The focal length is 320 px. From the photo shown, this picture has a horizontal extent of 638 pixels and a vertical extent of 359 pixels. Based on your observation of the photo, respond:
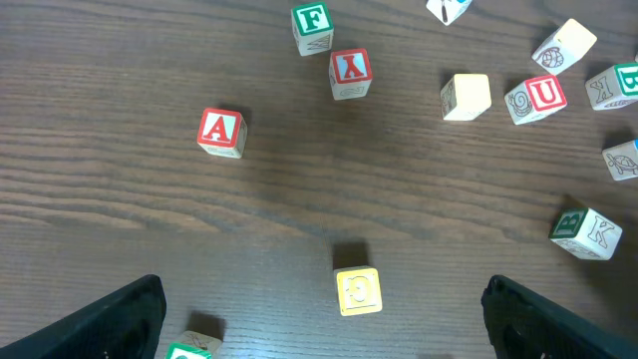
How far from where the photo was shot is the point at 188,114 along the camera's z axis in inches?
11.12

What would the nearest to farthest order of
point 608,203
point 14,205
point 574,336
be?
point 574,336
point 14,205
point 608,203

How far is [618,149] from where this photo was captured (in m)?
0.279

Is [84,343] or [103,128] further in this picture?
[103,128]

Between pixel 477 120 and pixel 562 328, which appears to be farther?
pixel 477 120

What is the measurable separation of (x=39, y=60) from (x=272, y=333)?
31.3cm

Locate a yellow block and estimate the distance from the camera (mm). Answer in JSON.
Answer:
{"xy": [358, 292], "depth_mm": 231}

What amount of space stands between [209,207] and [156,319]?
181 millimetres

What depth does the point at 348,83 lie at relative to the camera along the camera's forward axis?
0.875 feet

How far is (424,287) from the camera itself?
10.38 inches

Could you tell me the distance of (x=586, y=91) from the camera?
307 millimetres

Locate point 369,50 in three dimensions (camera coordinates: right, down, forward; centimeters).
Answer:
(4.5, -12.2, 30.4)

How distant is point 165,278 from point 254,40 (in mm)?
221

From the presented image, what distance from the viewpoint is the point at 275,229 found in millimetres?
267

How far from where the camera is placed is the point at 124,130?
27.7cm

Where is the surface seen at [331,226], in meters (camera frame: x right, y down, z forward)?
(0.009, 0.039, 0.270)

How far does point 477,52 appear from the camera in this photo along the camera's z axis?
0.310 metres

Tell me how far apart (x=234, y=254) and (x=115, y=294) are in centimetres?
18.7
